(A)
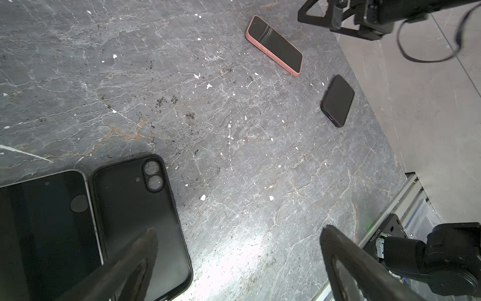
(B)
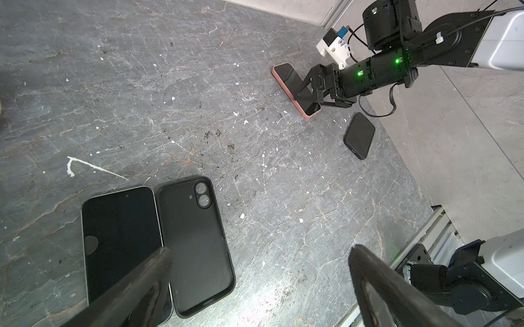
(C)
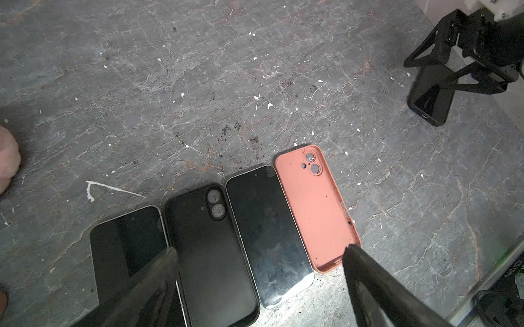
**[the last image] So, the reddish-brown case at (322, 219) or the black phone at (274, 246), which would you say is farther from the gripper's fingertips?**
the reddish-brown case

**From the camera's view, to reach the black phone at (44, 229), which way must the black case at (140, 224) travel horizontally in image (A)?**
left

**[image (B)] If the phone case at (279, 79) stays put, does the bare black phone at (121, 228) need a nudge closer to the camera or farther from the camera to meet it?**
farther

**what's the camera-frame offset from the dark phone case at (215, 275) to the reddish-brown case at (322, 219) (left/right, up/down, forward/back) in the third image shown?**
137 mm right / 47 mm up / 43 mm forward

